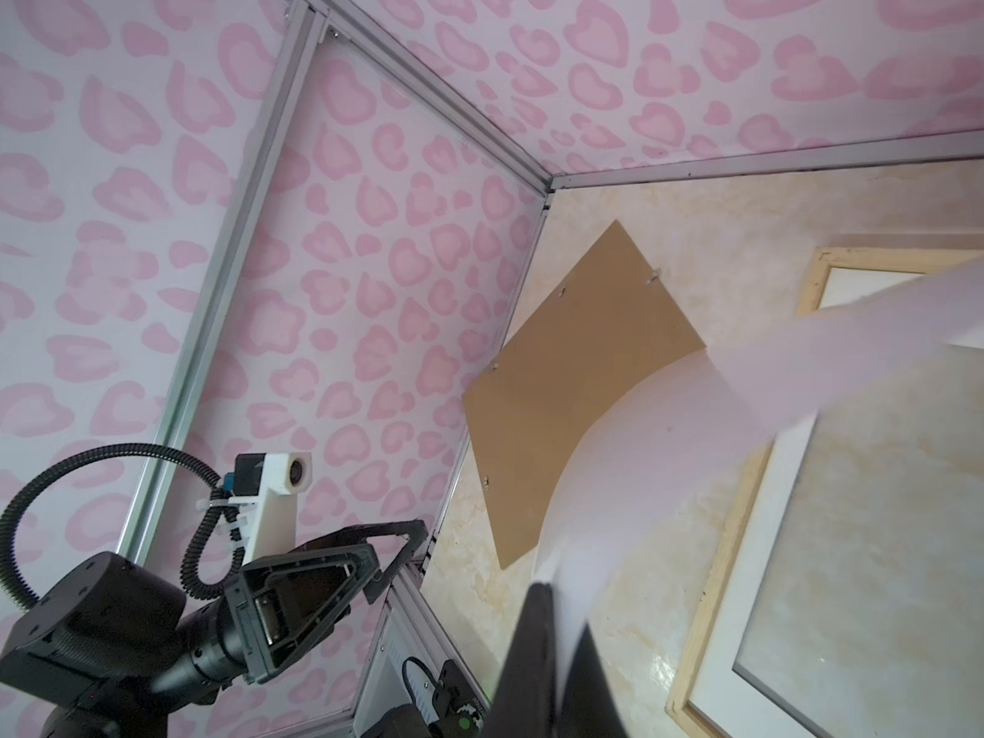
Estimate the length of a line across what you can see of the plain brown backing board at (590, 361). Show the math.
Real size: about 40.1 cm
Opposite edges: (483, 488), (660, 280)
Size in the image = sqrt((660 - 483)^2 + (488 - 280)^2) = 273 px
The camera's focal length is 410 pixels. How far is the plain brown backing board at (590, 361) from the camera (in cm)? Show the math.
Distance = focal length * real size / size in the image = 410 * 40.1 / 273 = 60.2 cm
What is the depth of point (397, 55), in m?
0.561
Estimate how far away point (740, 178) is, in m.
0.480
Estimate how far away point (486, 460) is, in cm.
67.9
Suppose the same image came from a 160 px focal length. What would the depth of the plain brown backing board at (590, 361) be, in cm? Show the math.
Distance = focal length * real size / size in the image = 160 * 40.1 / 273 = 23.5 cm
